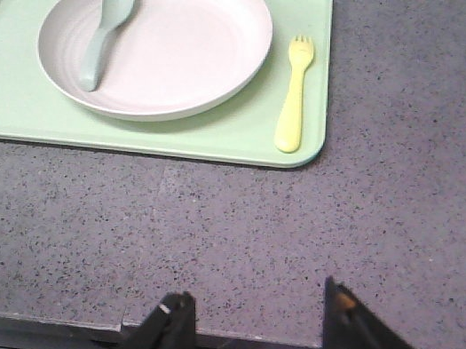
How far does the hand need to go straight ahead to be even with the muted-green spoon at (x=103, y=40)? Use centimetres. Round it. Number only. 37
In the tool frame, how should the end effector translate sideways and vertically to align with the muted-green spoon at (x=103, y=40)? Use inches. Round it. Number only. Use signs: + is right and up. (-6, 3)
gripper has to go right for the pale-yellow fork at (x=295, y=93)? Yes
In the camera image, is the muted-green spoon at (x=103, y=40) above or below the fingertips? Above
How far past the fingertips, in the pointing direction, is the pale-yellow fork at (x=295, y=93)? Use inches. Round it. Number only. 13
